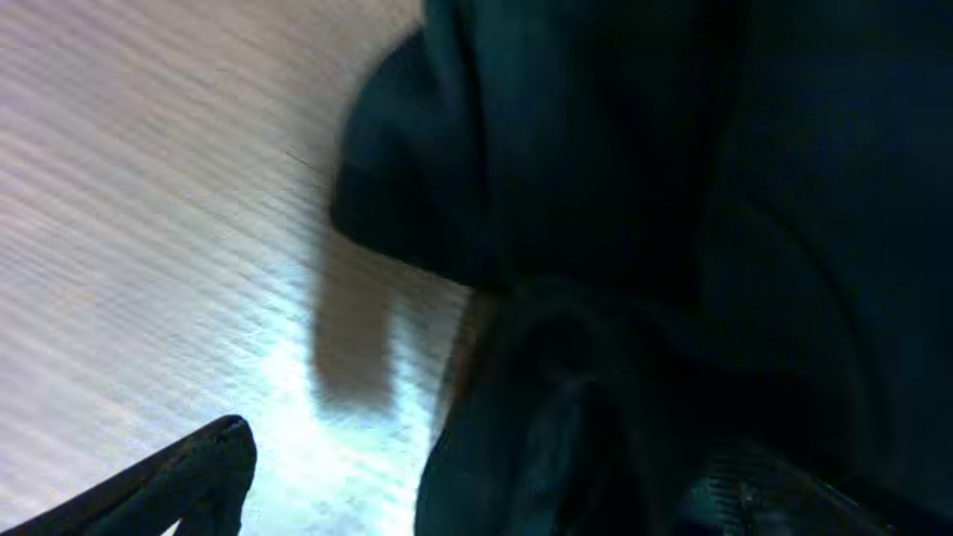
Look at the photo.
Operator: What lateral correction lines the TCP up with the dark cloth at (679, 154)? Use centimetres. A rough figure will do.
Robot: Measured left/right from the fingertips, the dark cloth at (679, 154) sits 5 cm to the right.
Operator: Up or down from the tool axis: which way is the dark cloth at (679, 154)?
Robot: In the gripper's frame, the vertical direction toward the dark cloth at (679, 154) is up.
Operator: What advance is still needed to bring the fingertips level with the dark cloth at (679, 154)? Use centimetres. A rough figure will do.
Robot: The remaining forward travel before the fingers are even with the dark cloth at (679, 154) is 4 cm.
